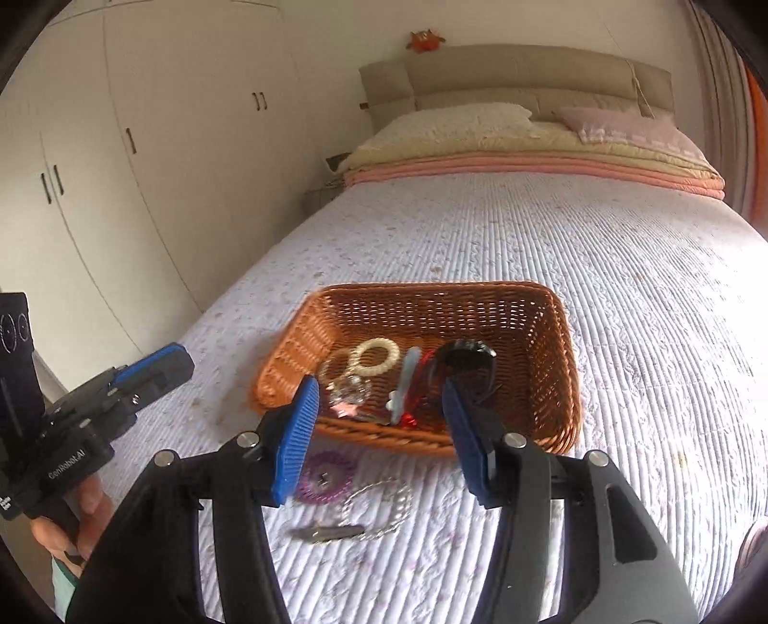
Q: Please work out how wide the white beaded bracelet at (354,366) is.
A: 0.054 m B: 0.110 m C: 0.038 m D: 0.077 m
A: A
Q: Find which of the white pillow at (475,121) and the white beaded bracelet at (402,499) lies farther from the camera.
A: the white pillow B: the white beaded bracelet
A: A
